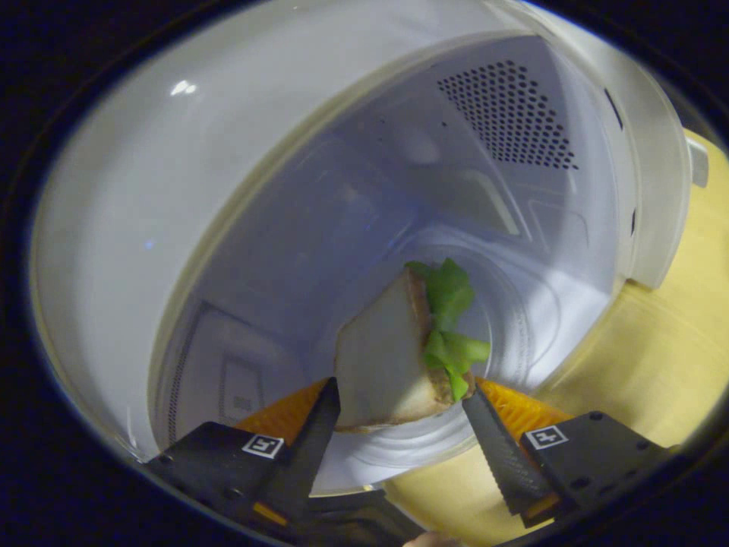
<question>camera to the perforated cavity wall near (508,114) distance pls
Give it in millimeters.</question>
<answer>61</answer>
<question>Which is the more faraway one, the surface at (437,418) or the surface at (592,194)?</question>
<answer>surface at (437,418)</answer>
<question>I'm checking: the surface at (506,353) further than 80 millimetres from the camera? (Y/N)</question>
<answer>Y.</answer>
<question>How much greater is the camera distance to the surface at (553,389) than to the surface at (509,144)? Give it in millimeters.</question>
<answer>36</answer>
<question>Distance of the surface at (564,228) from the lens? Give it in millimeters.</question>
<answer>94</answer>
